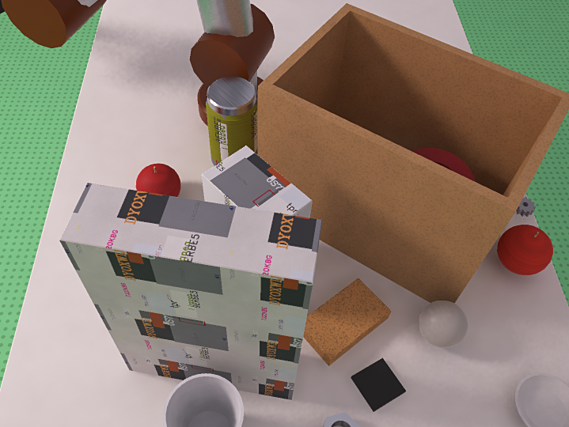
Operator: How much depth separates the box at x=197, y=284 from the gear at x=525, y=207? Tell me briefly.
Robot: By about 363 millimetres.
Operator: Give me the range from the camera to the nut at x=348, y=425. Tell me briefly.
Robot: About 588 millimetres.
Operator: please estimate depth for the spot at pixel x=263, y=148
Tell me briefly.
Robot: 678 millimetres, roughly.
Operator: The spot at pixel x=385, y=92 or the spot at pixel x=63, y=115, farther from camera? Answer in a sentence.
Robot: The spot at pixel x=63, y=115 lies farther out.
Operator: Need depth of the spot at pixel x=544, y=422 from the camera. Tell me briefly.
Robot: Around 612 millimetres.
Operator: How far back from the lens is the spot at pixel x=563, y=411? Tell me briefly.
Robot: Depth: 620 millimetres.
